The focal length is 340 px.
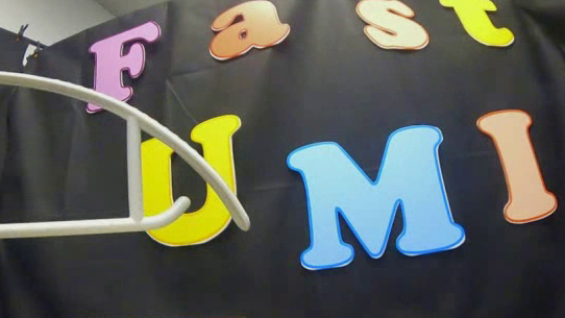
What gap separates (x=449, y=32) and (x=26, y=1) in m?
2.39

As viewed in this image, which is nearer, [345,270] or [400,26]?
[345,270]

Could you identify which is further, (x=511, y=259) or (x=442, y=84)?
(x=442, y=84)

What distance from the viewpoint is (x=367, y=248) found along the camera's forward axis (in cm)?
60.6

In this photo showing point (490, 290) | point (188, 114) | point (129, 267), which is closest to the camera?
point (490, 290)

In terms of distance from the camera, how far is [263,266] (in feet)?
2.02

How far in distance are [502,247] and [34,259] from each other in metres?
1.15

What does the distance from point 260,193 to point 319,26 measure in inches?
20.84

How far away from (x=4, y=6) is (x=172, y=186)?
6.685 feet

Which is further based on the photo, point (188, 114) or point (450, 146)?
point (188, 114)

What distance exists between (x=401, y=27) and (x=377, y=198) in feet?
1.73

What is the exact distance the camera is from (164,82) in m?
0.84

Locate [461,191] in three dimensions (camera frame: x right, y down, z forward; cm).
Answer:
(37.2, 6.0, 61.7)

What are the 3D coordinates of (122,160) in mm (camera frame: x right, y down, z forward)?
(-401, -7, 773)

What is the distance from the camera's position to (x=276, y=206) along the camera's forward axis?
0.66 meters

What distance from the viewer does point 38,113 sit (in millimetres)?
870

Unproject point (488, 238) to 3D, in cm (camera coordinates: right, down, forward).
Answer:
(43.2, 16.2, 57.6)

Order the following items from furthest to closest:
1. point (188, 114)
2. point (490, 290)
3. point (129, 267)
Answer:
1. point (188, 114)
2. point (129, 267)
3. point (490, 290)

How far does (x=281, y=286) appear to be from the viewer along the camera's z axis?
59.9 cm

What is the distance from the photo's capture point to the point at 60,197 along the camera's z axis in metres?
0.77

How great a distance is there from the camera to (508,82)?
0.68 m

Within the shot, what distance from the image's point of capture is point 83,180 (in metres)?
0.77

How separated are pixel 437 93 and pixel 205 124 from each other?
1.797 ft
